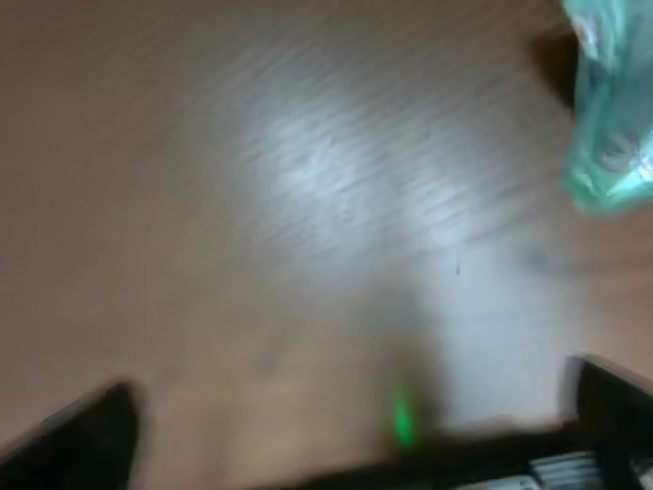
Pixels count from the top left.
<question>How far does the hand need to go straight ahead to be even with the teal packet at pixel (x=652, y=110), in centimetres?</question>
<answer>4.6 centimetres</answer>
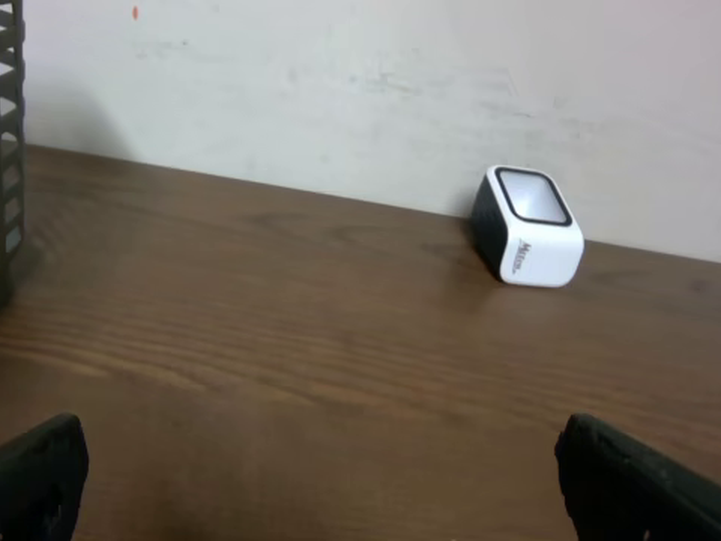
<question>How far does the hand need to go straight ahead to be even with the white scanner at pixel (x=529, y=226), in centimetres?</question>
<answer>37.8 centimetres</answer>
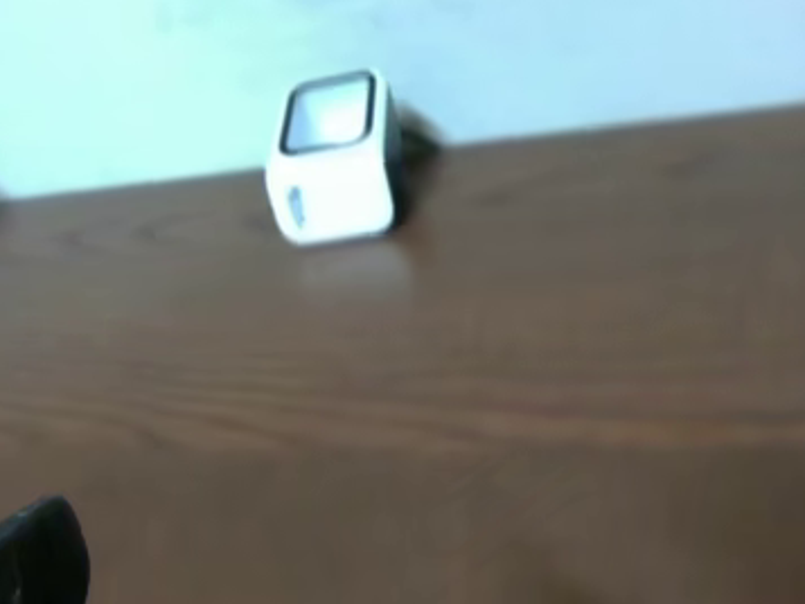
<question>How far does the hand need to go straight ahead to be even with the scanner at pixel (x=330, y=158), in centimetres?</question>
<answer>40.7 centimetres</answer>
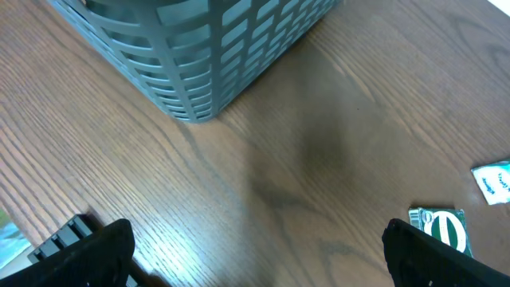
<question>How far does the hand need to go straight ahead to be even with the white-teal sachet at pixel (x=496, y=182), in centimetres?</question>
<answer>22.4 centimetres</answer>
